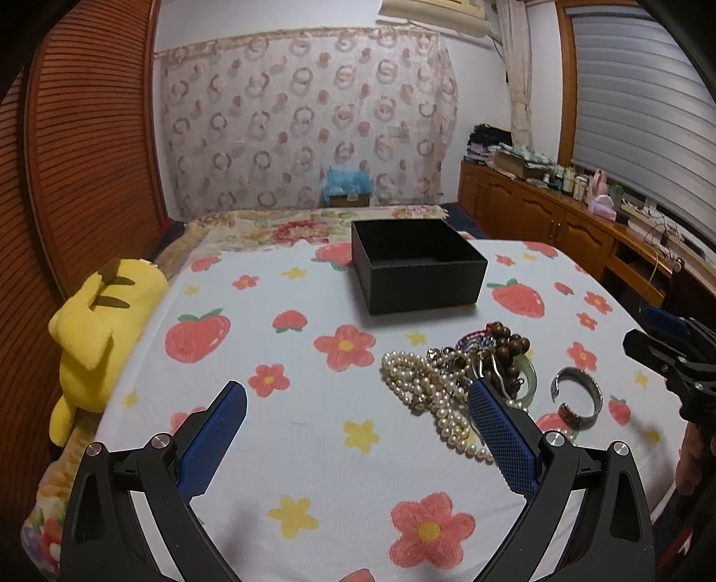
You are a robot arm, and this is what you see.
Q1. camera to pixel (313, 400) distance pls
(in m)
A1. 0.204

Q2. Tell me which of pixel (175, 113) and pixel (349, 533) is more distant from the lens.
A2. pixel (175, 113)

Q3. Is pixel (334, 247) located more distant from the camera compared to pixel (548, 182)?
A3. no

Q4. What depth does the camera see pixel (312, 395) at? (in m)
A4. 0.207

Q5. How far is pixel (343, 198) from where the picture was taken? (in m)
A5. 1.868

